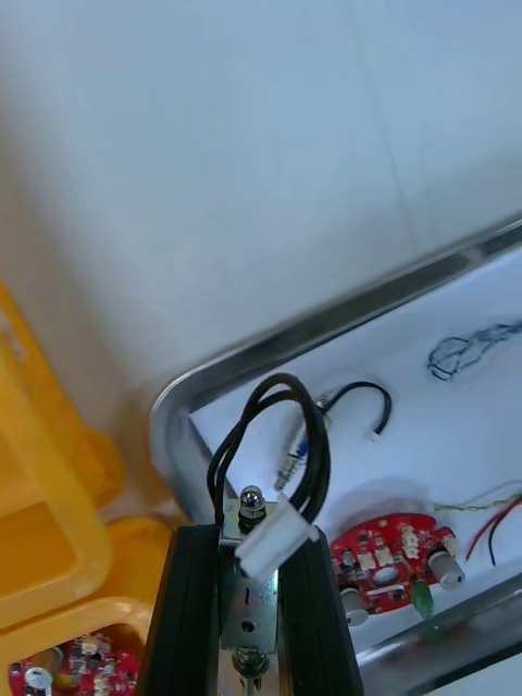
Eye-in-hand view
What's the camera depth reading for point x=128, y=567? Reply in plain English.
21.8 centimetres.
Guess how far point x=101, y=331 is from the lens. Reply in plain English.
About 22.6 centimetres from the camera.
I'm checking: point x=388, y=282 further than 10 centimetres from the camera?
Yes.
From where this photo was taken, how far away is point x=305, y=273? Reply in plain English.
22.7 centimetres or so.
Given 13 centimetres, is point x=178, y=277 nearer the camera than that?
No.
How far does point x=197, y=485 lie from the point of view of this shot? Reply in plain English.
It's 22.5 centimetres away.
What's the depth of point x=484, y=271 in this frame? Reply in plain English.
It's roughly 23.4 centimetres from the lens.
